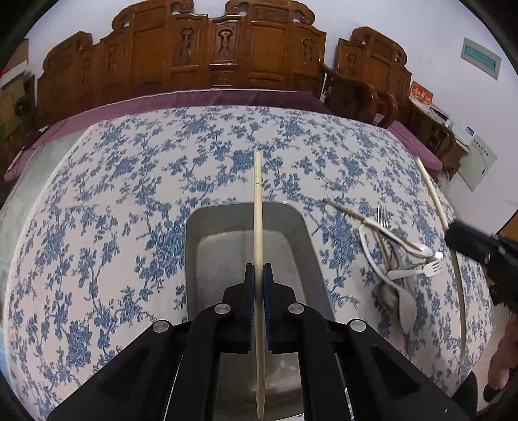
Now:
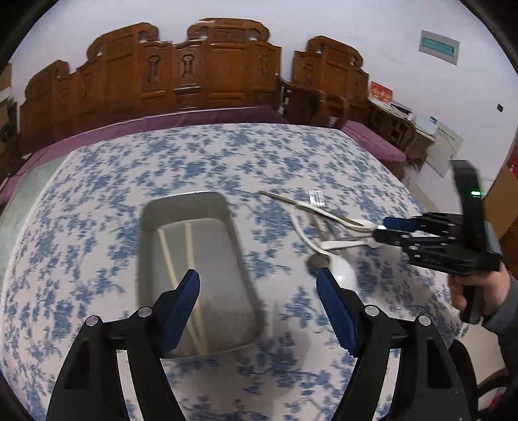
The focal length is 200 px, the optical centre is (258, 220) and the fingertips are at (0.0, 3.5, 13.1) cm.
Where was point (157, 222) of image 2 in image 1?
[204, 231]
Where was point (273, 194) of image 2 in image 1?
[338, 204]
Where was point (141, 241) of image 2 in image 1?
[185, 255]
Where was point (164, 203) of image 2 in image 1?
[219, 210]
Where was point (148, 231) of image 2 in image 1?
[193, 242]
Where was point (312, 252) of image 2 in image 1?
[378, 281]
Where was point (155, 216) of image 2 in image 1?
[203, 224]
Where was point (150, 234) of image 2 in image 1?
[195, 246]
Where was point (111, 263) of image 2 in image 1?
[140, 282]
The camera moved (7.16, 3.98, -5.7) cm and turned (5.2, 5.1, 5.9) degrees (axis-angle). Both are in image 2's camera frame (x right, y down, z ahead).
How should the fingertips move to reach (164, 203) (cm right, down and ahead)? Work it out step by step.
In image 1: (219, 210)
Lens distortion: too large to triangulate
Estimated depth ≈ 26.3 cm
Right of the camera ≈ -13.5 cm
Down from the camera ≈ -2.5 cm
Offset = (right, down, depth) - fingertips = (-13.5, -2.5, 26.3) - (0.0, 3.5, 13.1) = (-13.5, -6.0, 13.2) cm
Between the fingers? no
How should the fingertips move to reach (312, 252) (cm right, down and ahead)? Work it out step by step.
In image 1: (378, 281)
Lens distortion: too large to triangulate
Estimated depth ≈ 29.4 cm
Right of the camera ≈ 8.2 cm
Down from the camera ≈ 5.0 cm
Offset = (right, down, depth) - fingertips = (8.2, 5.0, 29.4) - (0.0, 3.5, 13.1) = (8.2, 1.5, 16.3) cm
Between the fingers? no
